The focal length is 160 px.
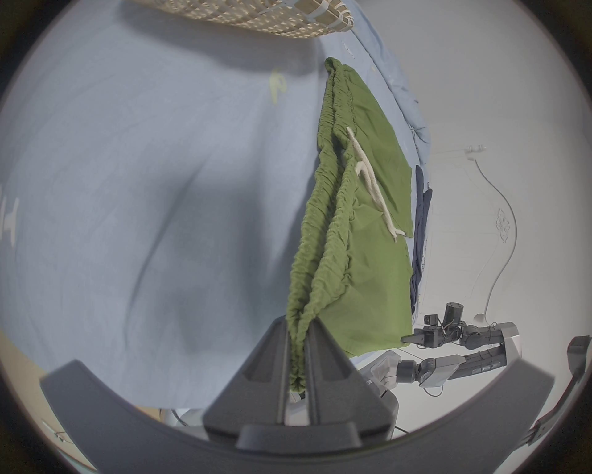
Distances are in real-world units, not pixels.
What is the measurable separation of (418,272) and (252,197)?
0.734 m

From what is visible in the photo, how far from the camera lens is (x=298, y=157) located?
0.138m

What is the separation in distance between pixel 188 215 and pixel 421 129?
112.3cm

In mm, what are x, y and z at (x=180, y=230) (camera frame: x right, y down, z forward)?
(-68, -4, 81)

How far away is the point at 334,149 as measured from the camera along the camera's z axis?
0.479 feet

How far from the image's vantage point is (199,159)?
84 mm

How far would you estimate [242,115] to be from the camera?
9.9cm

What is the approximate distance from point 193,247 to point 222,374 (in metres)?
0.105

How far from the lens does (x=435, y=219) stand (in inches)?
34.85

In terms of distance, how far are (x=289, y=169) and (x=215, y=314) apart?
12.8 centimetres

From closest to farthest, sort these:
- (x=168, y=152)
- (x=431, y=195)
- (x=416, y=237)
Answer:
(x=168, y=152) → (x=416, y=237) → (x=431, y=195)

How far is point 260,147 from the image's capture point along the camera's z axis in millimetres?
112

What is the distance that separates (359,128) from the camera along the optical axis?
17.1 cm

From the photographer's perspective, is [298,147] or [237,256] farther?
[298,147]

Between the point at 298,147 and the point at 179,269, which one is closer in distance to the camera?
the point at 179,269

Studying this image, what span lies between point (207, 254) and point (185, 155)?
0.063m

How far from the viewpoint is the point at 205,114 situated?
0.082m

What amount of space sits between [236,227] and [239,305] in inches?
2.24

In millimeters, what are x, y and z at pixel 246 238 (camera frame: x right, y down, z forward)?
(-35, 1, 109)

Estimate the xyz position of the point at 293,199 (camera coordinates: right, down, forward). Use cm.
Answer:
(-0.2, -3.3, 13.7)

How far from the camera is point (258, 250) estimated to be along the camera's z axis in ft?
0.382

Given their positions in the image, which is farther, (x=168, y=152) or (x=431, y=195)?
(x=431, y=195)

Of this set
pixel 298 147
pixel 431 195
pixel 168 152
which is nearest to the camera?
pixel 168 152
